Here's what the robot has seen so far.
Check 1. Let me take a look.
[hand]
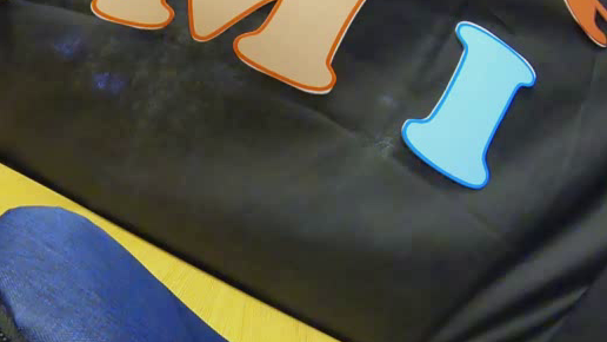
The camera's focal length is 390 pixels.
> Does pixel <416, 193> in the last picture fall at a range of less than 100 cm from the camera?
Yes
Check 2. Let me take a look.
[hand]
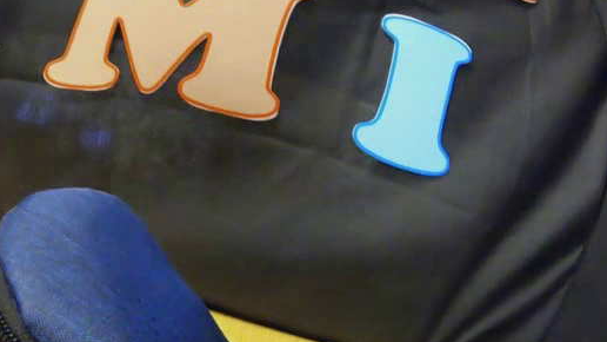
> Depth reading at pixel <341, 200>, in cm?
60.2
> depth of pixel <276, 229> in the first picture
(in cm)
57.6
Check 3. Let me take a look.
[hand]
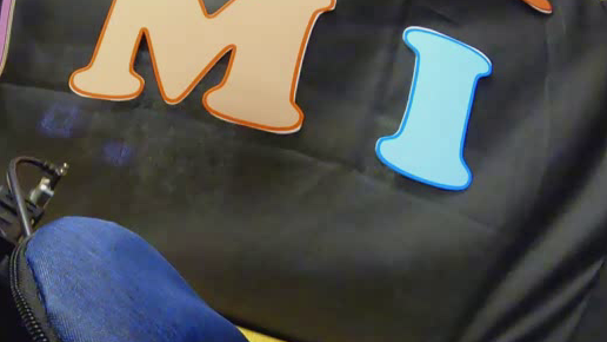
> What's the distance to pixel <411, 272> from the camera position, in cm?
59.6
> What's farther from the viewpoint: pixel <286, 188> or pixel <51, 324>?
pixel <286, 188>
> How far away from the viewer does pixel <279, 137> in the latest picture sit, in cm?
58.9
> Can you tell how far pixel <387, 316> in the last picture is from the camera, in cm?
59.0
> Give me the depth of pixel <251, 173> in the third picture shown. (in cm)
58.5
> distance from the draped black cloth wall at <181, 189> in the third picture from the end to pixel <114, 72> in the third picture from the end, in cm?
23.7
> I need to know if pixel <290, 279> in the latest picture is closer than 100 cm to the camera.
Yes
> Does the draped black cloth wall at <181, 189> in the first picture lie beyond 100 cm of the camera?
No
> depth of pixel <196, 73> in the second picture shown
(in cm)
55.7
